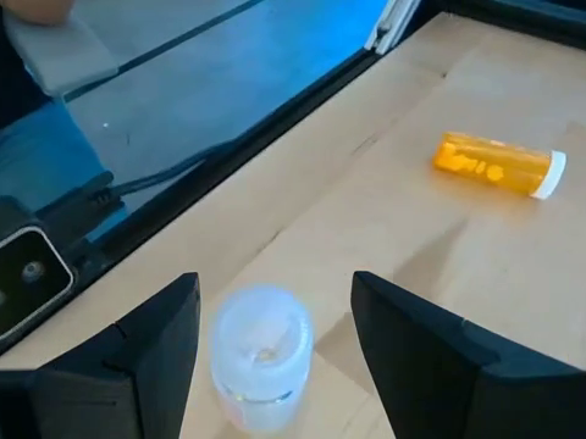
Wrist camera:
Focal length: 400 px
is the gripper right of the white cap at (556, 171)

no

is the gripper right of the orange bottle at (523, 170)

no

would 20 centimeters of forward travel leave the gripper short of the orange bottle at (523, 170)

no

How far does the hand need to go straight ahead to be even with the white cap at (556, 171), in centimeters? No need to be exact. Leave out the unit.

11

